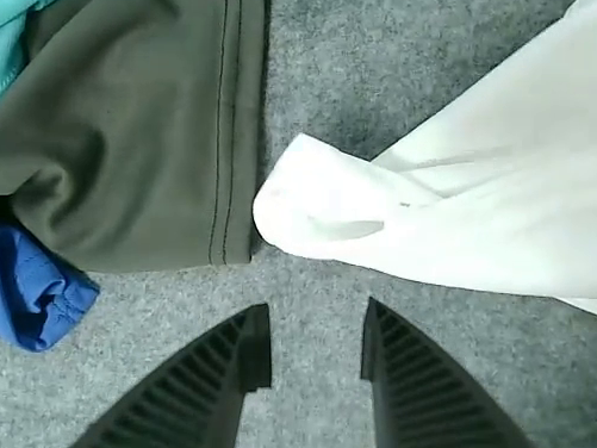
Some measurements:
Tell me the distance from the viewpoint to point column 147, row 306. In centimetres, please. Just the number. 27.8
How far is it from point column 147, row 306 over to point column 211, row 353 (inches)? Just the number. 7.0
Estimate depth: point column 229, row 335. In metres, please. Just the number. 0.119
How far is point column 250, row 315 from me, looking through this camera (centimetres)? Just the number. 12.7
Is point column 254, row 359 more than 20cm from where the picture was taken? no
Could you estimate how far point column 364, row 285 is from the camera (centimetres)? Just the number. 25.3
